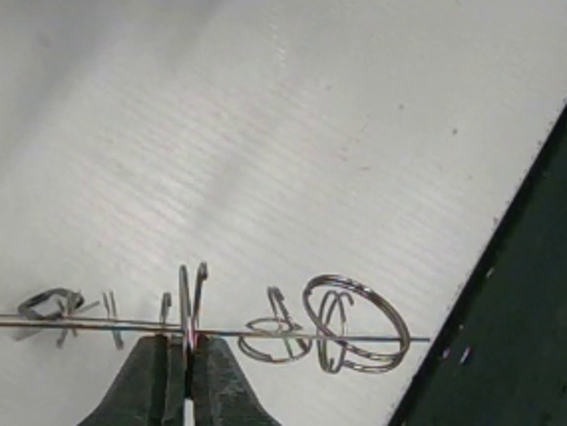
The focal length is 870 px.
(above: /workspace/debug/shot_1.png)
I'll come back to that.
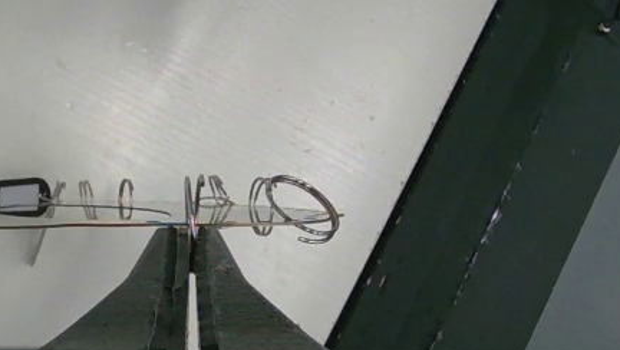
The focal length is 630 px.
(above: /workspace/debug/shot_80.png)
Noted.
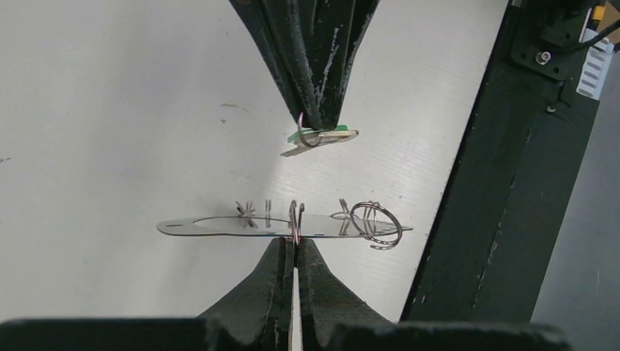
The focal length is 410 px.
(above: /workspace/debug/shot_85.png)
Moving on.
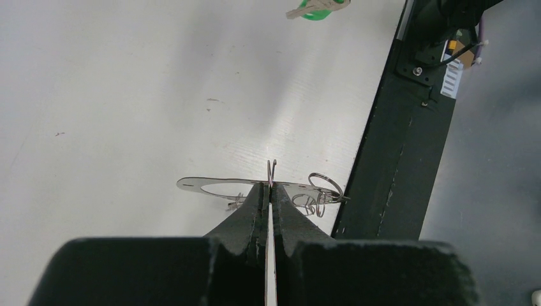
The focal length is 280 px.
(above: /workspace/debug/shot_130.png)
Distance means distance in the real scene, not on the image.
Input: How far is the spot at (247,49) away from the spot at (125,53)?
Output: About 18.1 centimeters
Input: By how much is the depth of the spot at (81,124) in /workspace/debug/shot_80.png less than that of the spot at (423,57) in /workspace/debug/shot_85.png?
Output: 7.8 centimeters
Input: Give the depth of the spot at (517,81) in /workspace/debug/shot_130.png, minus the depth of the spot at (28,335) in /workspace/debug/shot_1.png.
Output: 10.0 centimeters
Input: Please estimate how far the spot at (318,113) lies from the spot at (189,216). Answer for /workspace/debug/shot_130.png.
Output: About 24.3 centimeters
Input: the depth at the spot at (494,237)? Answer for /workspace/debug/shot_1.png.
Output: About 43.2 centimeters
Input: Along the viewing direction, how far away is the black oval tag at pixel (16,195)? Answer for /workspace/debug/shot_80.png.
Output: About 33.7 centimeters
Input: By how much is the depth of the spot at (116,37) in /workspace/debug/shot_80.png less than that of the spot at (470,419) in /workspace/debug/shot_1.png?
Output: 5.4 centimeters
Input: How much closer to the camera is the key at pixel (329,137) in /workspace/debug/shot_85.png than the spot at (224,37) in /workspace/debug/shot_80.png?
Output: 21.9 centimeters
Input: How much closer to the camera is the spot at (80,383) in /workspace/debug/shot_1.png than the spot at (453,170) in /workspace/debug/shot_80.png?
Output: 6.4 centimeters
